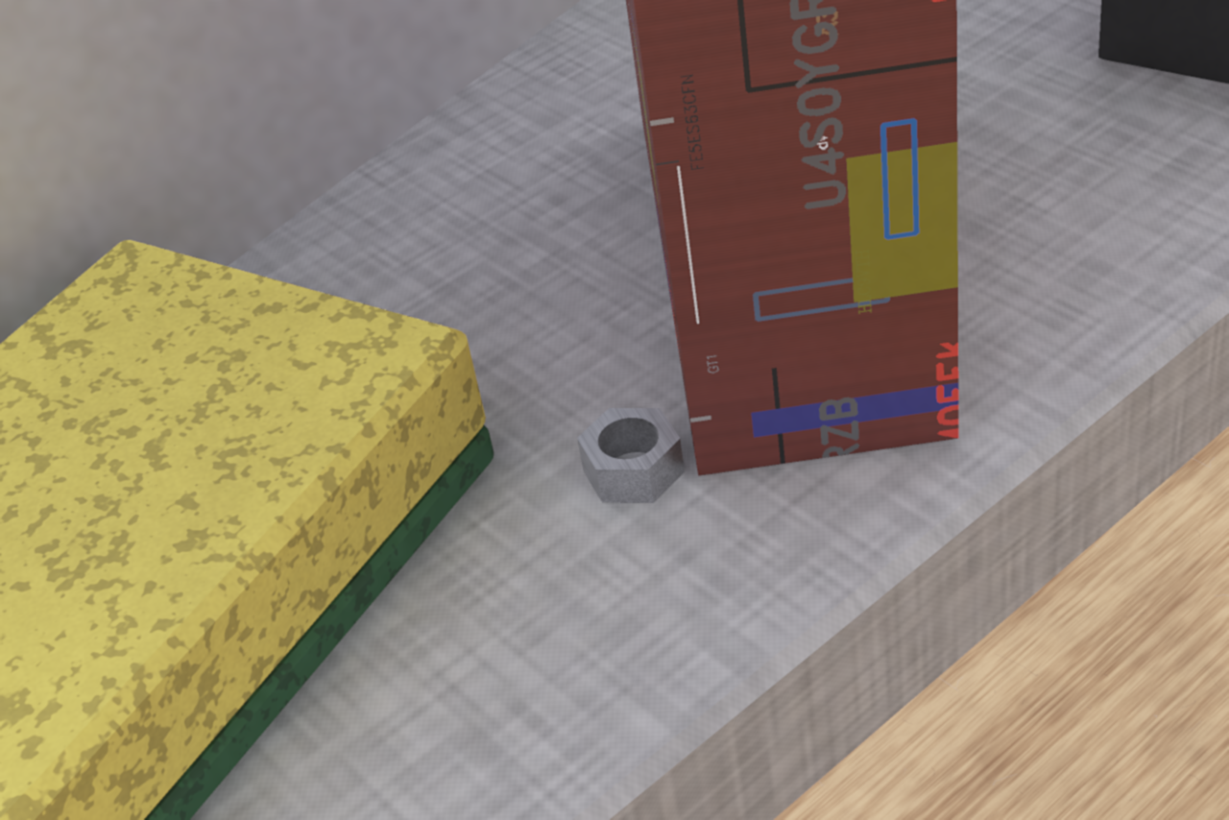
range to the point at <168, 754> ... 8in.
measured distance the point at <179, 610> to the nut seen at <625, 439> ... 3in.
camera range to the point at <135, 49> ... 11in.
the nut seen at <625, 439> depth (from camera) ... 10in.
viewer distance to the point at <50, 528> ... 9in.
the point at <135, 49> to the point at <1023, 521> dist ... 6in.
